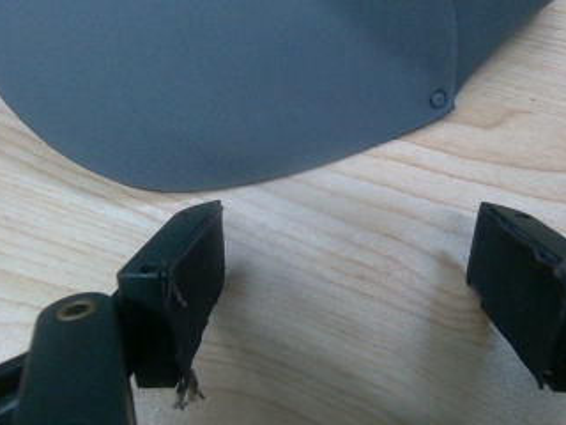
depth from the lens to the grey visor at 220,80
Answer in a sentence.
From the viewpoint of this photo, the grey visor at 220,80 is 4.5 in away.

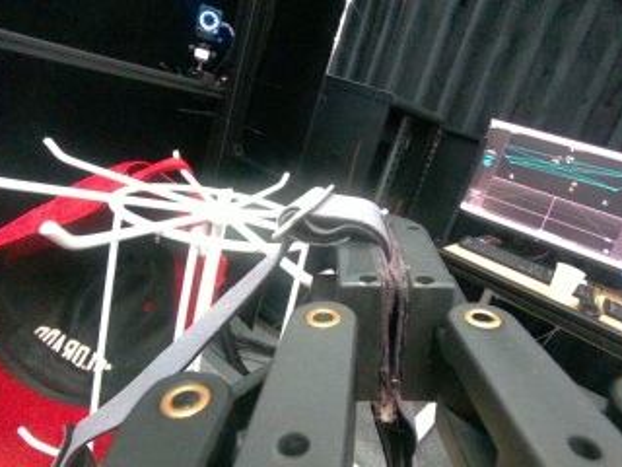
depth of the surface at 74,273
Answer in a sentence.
From the viewpoint of this photo, the surface at 74,273 is 15.1 in away.

